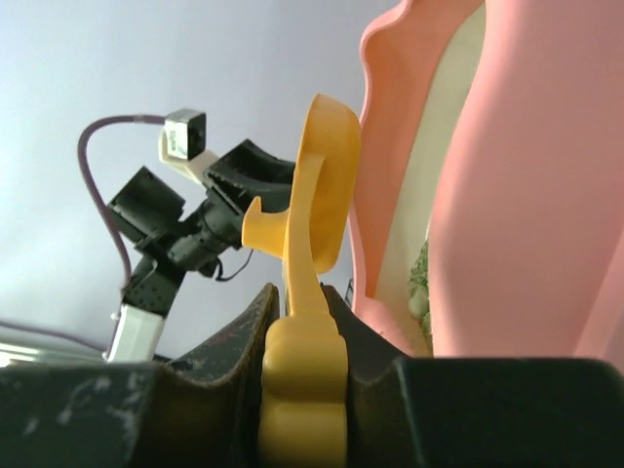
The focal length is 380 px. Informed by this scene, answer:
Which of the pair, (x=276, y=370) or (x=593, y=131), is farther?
(x=593, y=131)

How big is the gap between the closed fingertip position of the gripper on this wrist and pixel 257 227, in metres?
0.04

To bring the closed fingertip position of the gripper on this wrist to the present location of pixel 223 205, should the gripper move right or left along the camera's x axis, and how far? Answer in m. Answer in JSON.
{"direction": "left", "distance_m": 0.082}

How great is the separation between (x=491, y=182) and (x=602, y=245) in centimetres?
4.6

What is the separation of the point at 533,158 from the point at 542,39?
1.57 inches

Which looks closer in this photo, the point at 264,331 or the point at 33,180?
the point at 264,331

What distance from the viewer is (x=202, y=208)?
404mm

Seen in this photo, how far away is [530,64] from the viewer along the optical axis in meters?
0.13

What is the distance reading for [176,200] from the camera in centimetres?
42.1

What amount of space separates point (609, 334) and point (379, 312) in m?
0.27

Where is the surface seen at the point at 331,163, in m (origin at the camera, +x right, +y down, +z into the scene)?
(0.009, -0.036, 0.187)

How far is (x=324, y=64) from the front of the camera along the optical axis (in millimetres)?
773

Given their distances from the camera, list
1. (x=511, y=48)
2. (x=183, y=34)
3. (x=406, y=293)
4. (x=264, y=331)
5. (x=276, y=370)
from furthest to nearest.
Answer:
(x=183, y=34)
(x=406, y=293)
(x=511, y=48)
(x=264, y=331)
(x=276, y=370)

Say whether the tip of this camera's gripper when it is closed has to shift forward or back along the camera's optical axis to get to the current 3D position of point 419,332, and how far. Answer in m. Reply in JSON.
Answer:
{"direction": "forward", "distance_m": 0.234}

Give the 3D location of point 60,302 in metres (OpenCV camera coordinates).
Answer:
(-0.550, 0.144, 0.829)

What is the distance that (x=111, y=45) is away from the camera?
735mm

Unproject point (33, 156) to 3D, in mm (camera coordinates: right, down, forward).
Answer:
(-564, -164, 765)

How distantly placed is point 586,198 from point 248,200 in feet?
0.91

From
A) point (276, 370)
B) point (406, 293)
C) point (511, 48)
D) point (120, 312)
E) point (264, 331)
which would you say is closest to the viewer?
point (276, 370)

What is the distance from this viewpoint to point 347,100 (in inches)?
31.09

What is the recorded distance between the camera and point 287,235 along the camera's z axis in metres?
0.14

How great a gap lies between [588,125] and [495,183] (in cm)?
3.6

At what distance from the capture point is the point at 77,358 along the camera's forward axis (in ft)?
2.73

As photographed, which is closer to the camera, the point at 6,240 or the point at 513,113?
the point at 513,113

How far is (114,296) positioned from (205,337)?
0.715 feet

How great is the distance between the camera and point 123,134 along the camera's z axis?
76.6 centimetres

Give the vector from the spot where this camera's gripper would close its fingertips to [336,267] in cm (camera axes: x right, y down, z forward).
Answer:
(6.0, 4.8, 71.3)
